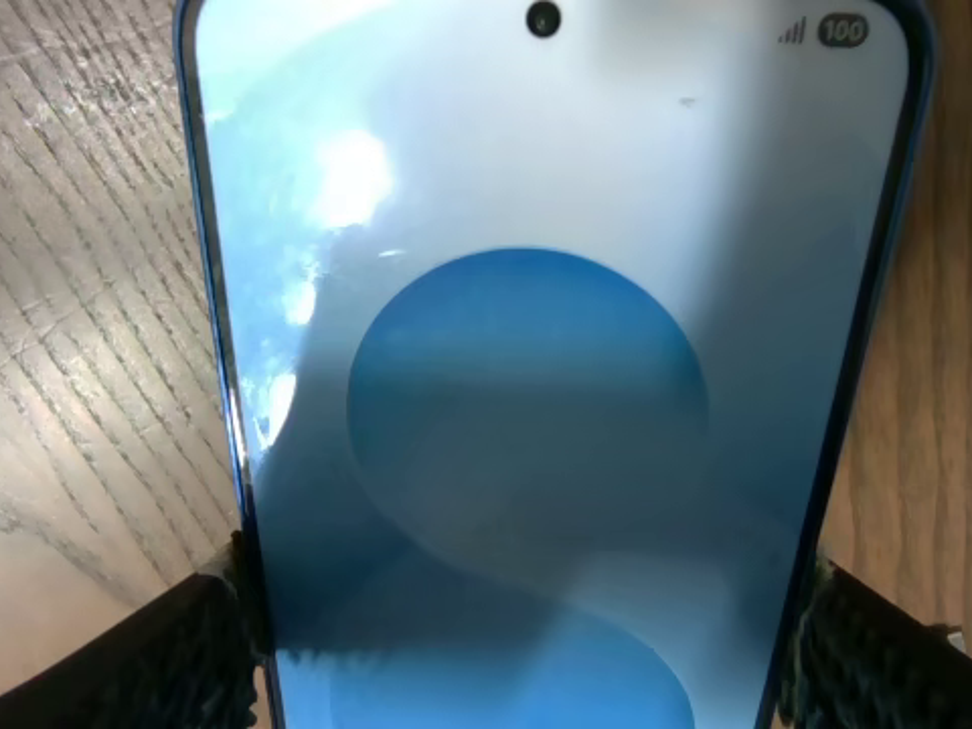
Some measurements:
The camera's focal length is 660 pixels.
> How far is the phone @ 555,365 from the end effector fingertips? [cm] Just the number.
3.7
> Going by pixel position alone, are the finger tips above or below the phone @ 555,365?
below
